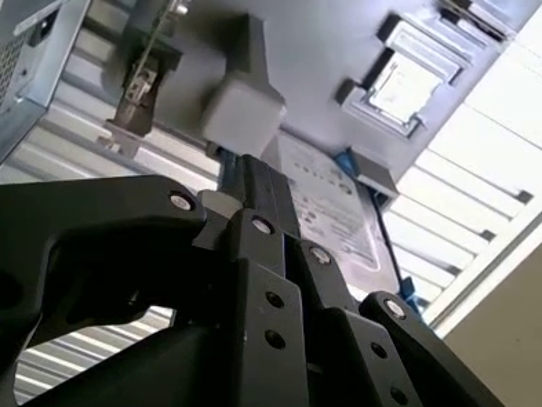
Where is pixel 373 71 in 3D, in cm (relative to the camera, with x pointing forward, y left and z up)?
(35.6, -6.5, 8.5)

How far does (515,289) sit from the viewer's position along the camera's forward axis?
1535 mm

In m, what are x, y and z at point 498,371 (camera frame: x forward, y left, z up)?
(1.708, -0.695, -0.516)

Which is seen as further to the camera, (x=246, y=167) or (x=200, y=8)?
(x=200, y=8)

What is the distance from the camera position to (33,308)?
0.221 feet

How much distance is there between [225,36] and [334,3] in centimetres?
6.9

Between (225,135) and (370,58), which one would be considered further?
(370,58)

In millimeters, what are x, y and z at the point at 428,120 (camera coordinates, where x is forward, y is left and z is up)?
(375, -105, 56)

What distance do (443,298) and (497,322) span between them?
1.26 m

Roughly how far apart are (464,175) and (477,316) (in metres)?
1.30

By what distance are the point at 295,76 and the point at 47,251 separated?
0.30 m

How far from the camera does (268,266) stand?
0.10m

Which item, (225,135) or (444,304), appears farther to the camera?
(444,304)

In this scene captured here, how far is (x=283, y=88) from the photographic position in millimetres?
359

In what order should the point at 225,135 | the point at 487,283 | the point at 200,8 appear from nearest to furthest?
the point at 225,135
the point at 200,8
the point at 487,283

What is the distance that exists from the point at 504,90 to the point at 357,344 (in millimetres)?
332

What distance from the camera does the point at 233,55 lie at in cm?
30.5

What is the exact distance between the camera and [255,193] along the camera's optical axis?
140 millimetres

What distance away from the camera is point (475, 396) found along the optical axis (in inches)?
3.90

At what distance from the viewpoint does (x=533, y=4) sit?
33.9 cm

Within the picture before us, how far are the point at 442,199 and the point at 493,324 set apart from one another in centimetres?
133.4

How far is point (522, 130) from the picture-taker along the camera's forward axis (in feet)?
1.28

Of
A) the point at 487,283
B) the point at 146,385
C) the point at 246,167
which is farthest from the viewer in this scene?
the point at 487,283
